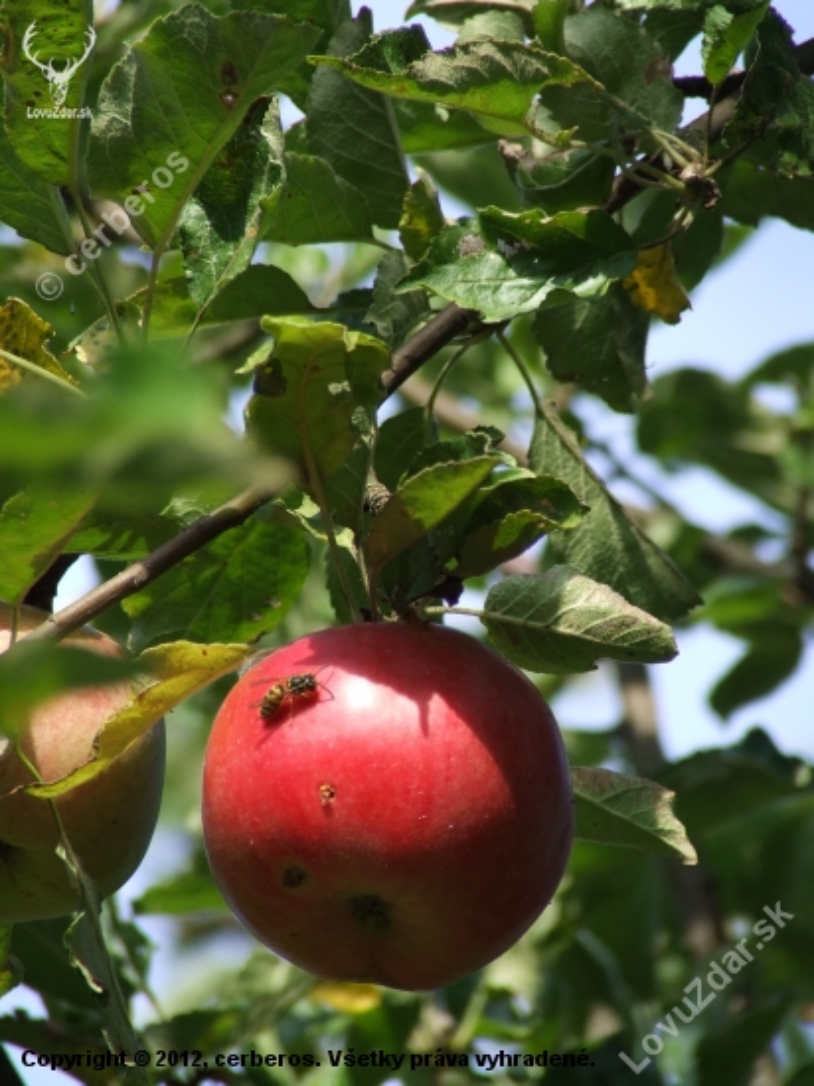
The yellowing leaf at [151, 703] — depth? No need to be exact. Tell me briefly.
About 0.41 m.
Tell me how far into the scene the spot at [42, 897] sits, measured from the camera. No need to be exact. Tell me briefly.
It's 0.45 m away.
What's the camera depth reading for the green leaf at [459, 76]? No need to be exact. Tell me briefly.
I'd say 0.44 m.
What's the distance from my viewpoint to the red apple at [386, 806]? No need to be exact. Tell me briefly.
Close to 0.39 m.
